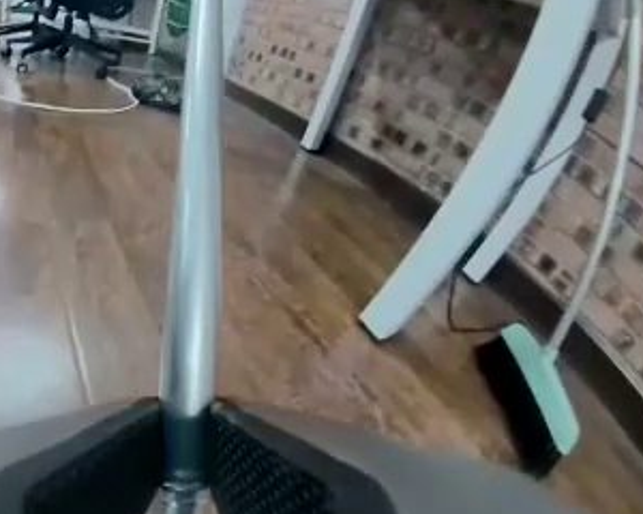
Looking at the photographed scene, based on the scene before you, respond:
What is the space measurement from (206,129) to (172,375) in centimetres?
9.5

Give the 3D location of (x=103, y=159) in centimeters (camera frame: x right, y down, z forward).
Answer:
(-44.9, -21.1, 55.4)

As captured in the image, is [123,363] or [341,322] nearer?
[123,363]

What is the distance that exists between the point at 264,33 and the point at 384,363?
4.820ft

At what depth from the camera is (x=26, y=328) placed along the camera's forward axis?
236 millimetres

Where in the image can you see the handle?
[196, 157]

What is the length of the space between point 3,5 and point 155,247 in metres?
4.529

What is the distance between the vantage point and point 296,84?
4.103ft

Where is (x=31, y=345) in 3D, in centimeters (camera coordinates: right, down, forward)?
(-27.7, 10.0, 22.8)

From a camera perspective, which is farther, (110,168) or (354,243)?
(354,243)

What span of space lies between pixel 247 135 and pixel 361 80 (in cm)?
44.5

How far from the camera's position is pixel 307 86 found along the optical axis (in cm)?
121.9

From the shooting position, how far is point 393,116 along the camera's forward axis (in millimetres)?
1038

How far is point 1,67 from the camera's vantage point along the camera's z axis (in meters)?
0.742

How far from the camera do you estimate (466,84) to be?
87.8cm

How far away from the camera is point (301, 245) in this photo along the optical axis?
2.103 ft

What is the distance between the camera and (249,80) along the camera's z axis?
4.662 feet

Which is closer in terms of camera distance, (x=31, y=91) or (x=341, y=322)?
(x=341, y=322)
